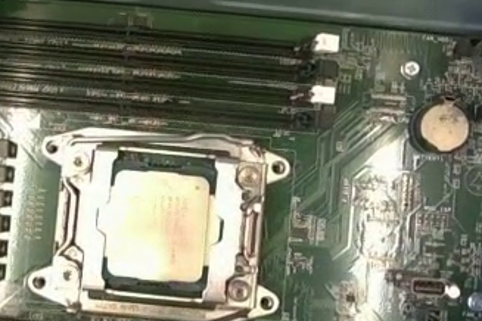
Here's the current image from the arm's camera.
How far should the jaws open to grab the coin battery at x=442, y=124, in centimetres? -> 2.4
I'm wondering how far the coin battery at x=442, y=124 is from the silver cpu cover at x=252, y=236. Use centimetres. -> 9.0
At what distance from the camera does the silver cpu cover at x=252, y=236 appear, in centimetres? -> 23.6
What distance is the coin battery at x=442, y=124 from the camera at, in centimetres? -> 23.8
